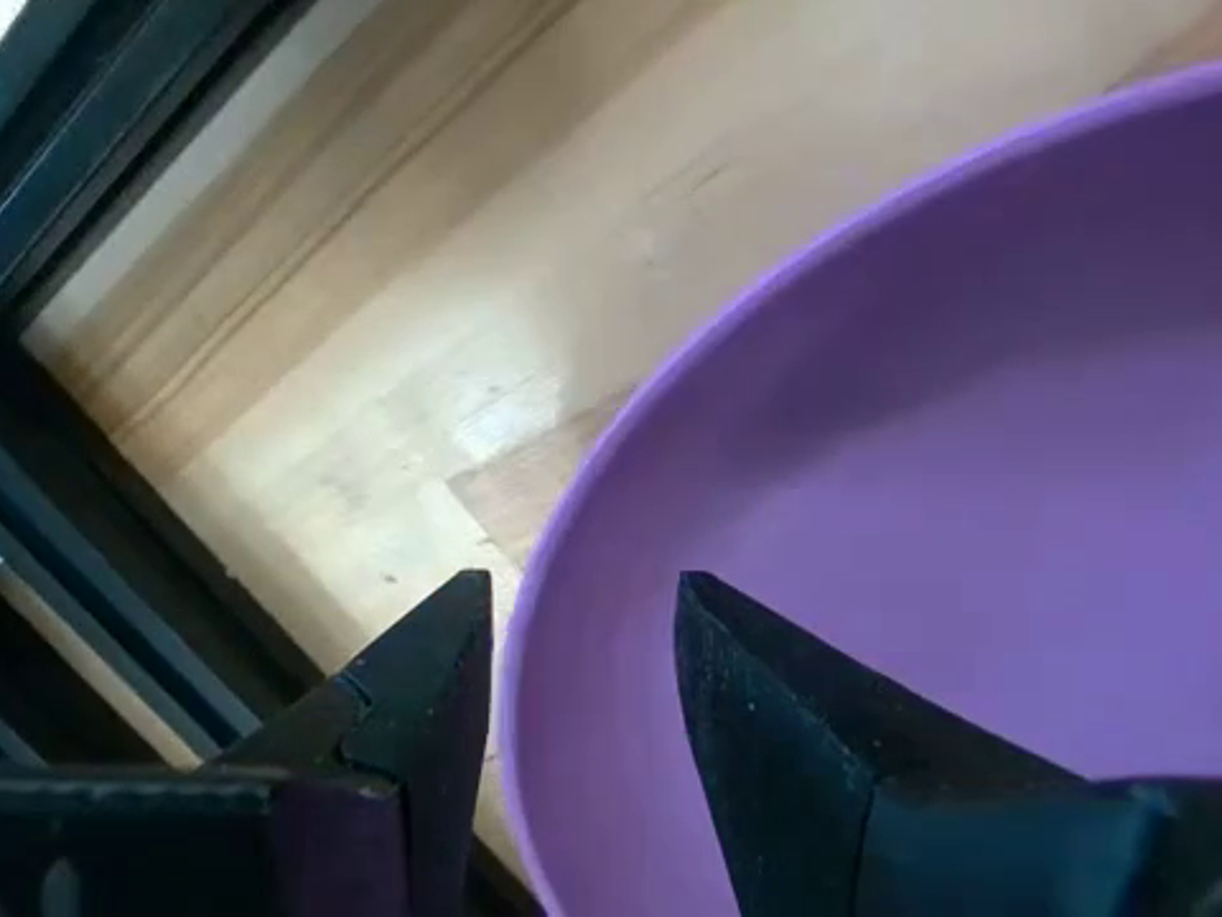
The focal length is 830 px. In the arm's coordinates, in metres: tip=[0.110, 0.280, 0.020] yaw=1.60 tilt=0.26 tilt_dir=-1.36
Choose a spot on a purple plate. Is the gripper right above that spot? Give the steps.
Purple plate: at (976, 444)
Where the gripper would land: (615, 556)
Gap right in the image ≈ 0.050 m
Gap up in the image ≈ 0.018 m
Image right, in the arm's axes = (cos(yaw), sin(yaw)) = (cos(1.60), sin(1.60)) = (-0.029, 1.000)
Image up, in the arm's axes = (-sin(yaw), cos(yaw)) = (-1.000, -0.029)
Move = gap right × image right + gap up × image up = 0.050 × (-0.029, 1.000) + 0.018 × (-1.000, -0.029) = (-0.019, 0.049) m
Goal = tip + move = (0.110, 0.280) + (-0.019, 0.049) = (0.091, 0.329) m
Length of the move = √((-0.019)² + 0.049²) = 0.053 m
Lined up (within 0.02 m)? 0.053 ≥ 0.02, so no
